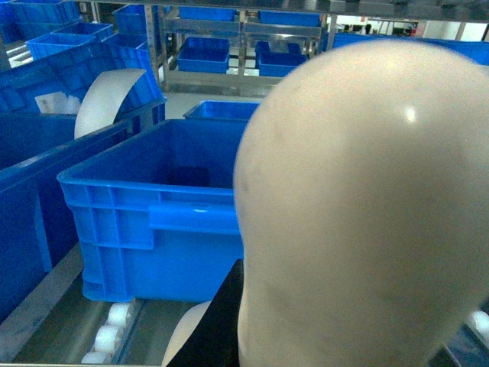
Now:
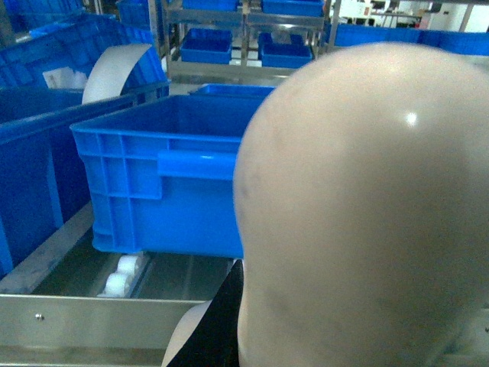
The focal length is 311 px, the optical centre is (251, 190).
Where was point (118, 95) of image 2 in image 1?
[112, 124]
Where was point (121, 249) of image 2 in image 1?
[112, 298]
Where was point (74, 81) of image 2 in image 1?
[67, 106]
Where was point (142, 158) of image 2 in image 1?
[133, 210]
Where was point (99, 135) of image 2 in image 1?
[87, 187]
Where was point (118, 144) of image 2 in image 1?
[108, 195]
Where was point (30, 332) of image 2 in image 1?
out of view
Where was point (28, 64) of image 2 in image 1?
[20, 89]
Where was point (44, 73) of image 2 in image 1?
[37, 98]
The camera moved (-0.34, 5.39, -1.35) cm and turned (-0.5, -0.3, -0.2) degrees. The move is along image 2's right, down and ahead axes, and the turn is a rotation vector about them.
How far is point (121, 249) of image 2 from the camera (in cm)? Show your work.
Same point in image 1: (112, 298)
Lens distortion: small
Corrected for the turn = (112, 298) rotated by (0.5, 0.3, 0.2) degrees = (114, 294)
Parallax in y = 294 − 249 = 45 px
Pixels from centre = 294 − 190 = 104 px
Depth = (focal length × move down − pixels from centre × move ahead) / parallax = (311 × 5.39 − 104 × (-1.35)) / 45 = (1676.29 − (-140.4)) / 45 = 1816.69 / 45 = 40.4 cm
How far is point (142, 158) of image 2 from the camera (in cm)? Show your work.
Same point in image 1: (133, 210)
Lens distortion: small
Corrected for the turn = (133, 210) rotated by (0.5, 0.3, 0.2) degrees = (135, 207)
Parallax in y = 207 − 158 = 49 px
Pixels from centre = 207 − 190 = 17 px
Depth = (focal length × move down − pixels from centre × move ahead) / parallax = (311 × 5.39 − 17 × (-1.35)) / 49 = (1676.29 − (-22.95)) / 49 = 1699.24 / 49 = 34.7 cm
